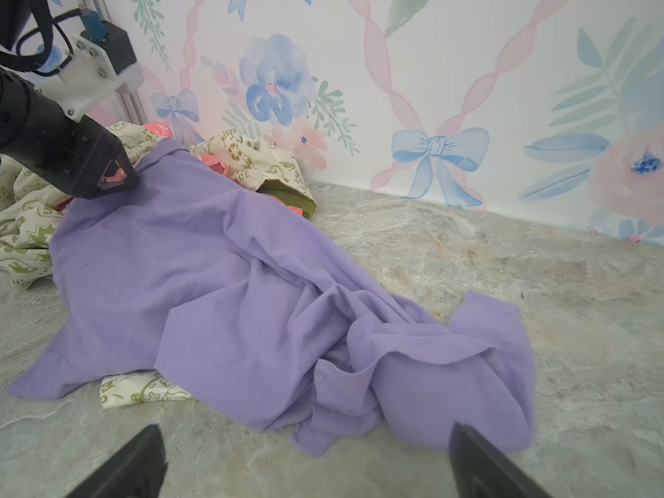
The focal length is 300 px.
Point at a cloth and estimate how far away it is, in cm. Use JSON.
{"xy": [242, 306], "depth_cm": 29.0}
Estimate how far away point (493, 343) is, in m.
0.28
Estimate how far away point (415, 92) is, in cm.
45.5
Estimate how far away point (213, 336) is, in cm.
26.6
